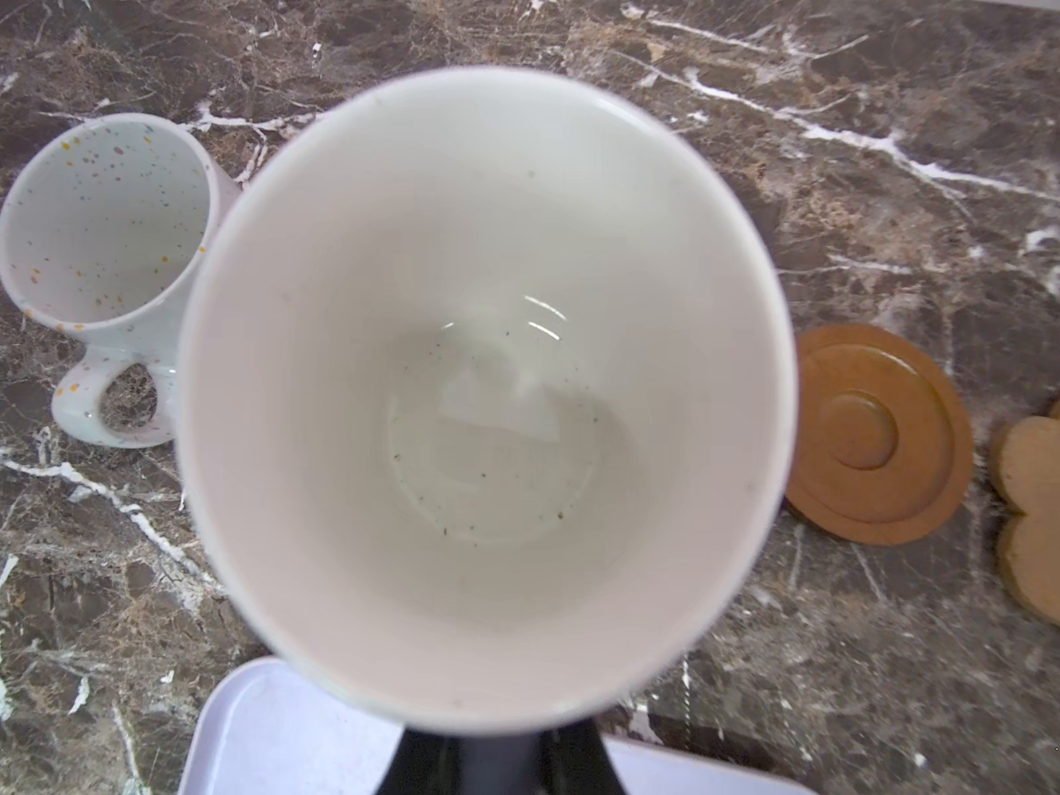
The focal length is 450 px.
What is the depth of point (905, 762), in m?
0.21
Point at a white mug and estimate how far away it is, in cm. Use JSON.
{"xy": [121, 200], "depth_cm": 21.1}
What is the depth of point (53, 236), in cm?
19.2
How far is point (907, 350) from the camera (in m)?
0.24
